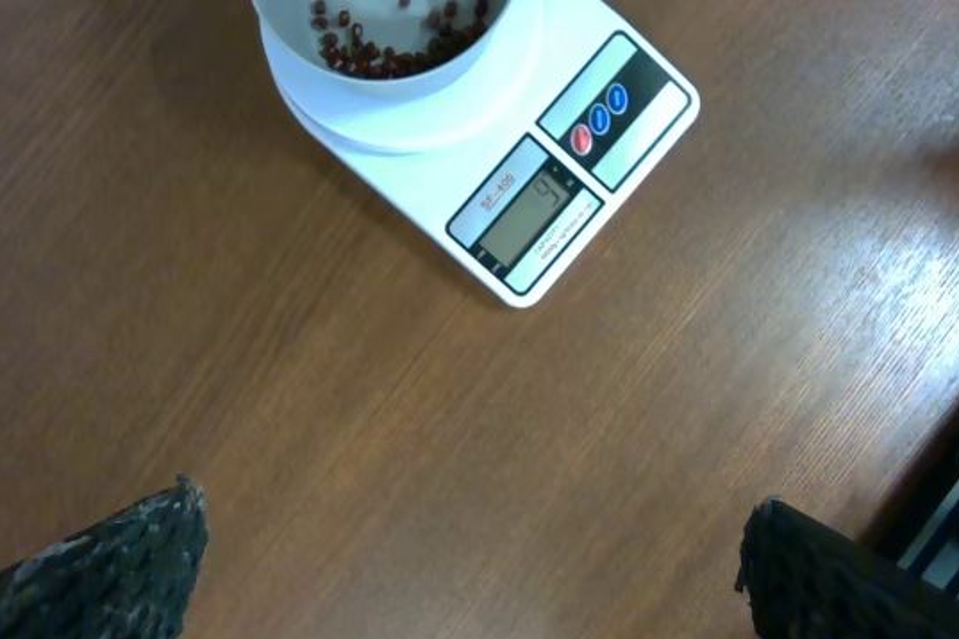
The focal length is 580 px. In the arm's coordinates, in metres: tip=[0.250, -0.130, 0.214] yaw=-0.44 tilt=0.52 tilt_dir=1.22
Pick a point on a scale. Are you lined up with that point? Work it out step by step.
Scale: pixel (536, 197)
Where the gripper would land: (500, 409)
Error right in the picture ≈ 0.018 m
Error up in the picture ≈ 0.112 m
Picture right, in the arm's axes = (cos(yaw), sin(yaw)) = (cos(-0.44), sin(-0.44)) = (0.905, -0.426)
Picture up, in the arm's axes = (-sin(yaw), cos(yaw)) = (0.426, 0.905)
Move = error right × picture right + error up × picture up = 0.018 × (0.905, -0.426) + 0.112 × (0.426, 0.905) = (0.064, 0.094) m
Goal = tip + move = (0.250, -0.130) + (0.064, 0.094) = (0.314, -0.036) m
Distance to move = √(0.064² + 0.094²) = 0.114 m
Lined up (within 0.02 m)? 0.114 ≥ 0.02, so no
